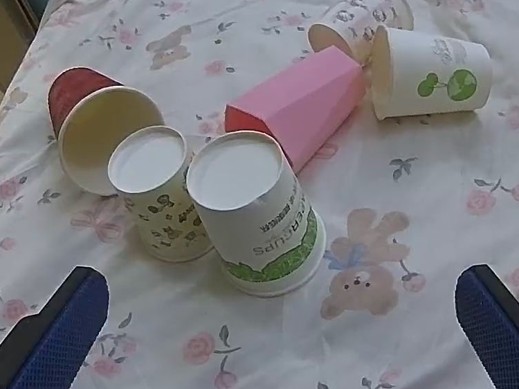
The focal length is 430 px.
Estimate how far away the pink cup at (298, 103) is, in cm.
30.2
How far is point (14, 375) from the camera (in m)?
0.062
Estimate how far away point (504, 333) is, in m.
0.080
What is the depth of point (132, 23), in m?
0.475
